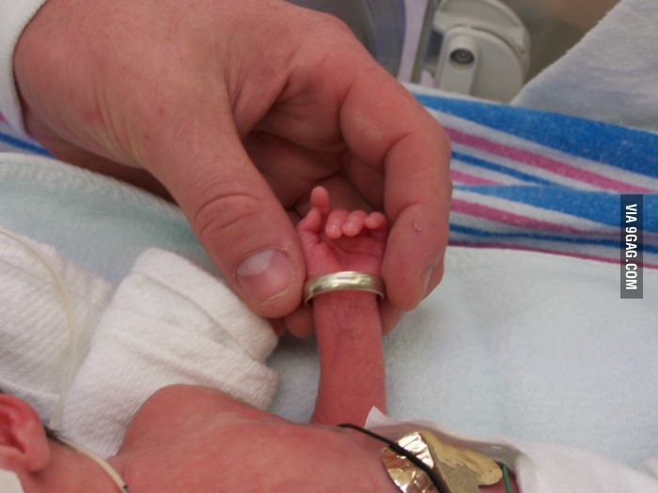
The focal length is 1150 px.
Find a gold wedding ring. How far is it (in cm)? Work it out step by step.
Location: (343, 284)
Edges: (304, 286), (383, 281)
Size in the image = sqrt((383 - 304)^2 + (286 - 281)^2) = 79 px
Real size ≈ 2.2 cm
Distance = focal length * real size / size in the image = 1150 * 2.2 / 79 = 32.0 cm
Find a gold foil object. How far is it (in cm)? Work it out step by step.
Location: (442, 463)
Edges: (382, 458), (502, 474)
Size in the image = sqrt((502 - 382)^2 + (474 - 458)^2) = 121 px
Real size ≈ 3.1 cm
Distance = focal length * real size / size in the image = 1150 * 3.1 / 121 = 29.5 cm
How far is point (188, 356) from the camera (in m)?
0.323
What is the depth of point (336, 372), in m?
0.324
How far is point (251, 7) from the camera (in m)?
0.350
